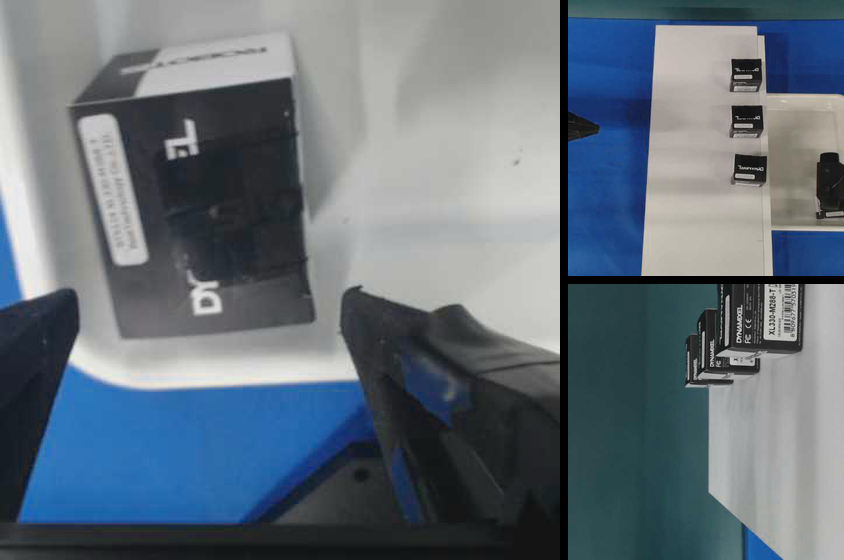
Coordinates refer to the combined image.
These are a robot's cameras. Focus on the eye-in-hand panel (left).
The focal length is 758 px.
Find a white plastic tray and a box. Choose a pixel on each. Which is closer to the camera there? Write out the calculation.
White plastic tray: at (439, 140), depth ≈ 21.1 cm
Box: at (206, 192), depth ≈ 16.1 cm
Comparison: 16.1 < 21.1
Answer: box
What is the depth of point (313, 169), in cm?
21.6
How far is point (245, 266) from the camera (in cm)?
16.8
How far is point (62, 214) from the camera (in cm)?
20.5
